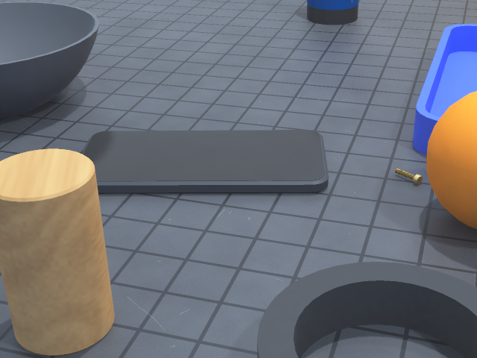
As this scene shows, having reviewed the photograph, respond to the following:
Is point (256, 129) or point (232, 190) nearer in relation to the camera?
point (232, 190)

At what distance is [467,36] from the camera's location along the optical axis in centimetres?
63.0

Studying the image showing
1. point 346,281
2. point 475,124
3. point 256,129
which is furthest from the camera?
point 256,129

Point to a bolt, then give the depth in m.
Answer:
(410, 176), 0.437 m

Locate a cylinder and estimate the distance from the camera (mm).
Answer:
(54, 251), 287 mm

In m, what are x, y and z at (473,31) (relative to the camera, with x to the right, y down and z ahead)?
(0.202, -0.126, 0.627)

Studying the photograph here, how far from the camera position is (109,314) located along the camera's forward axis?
0.32 metres

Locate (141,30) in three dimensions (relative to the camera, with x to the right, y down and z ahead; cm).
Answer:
(-9.7, -14.7, 72.5)

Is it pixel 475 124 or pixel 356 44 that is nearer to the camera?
pixel 475 124

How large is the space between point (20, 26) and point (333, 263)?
1.258ft

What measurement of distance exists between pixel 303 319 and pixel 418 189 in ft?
0.53

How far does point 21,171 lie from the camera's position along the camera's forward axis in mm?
294

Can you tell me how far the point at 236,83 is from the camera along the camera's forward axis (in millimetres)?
591

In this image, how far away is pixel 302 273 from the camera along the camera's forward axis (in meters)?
0.36

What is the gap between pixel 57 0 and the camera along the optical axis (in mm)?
840

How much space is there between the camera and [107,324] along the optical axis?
12.64 inches

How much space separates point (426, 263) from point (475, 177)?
0.05 metres

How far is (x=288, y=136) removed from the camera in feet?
1.57

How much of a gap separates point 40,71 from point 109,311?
0.767ft
